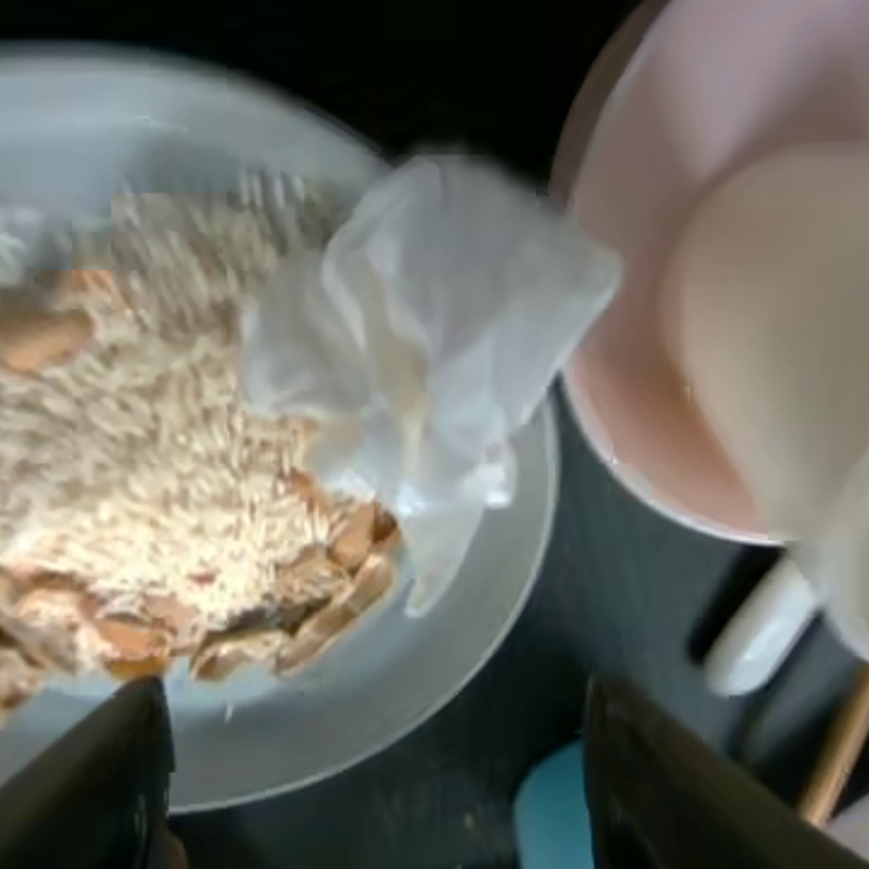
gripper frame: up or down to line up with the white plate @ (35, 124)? Up
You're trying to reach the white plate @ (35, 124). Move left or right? Left
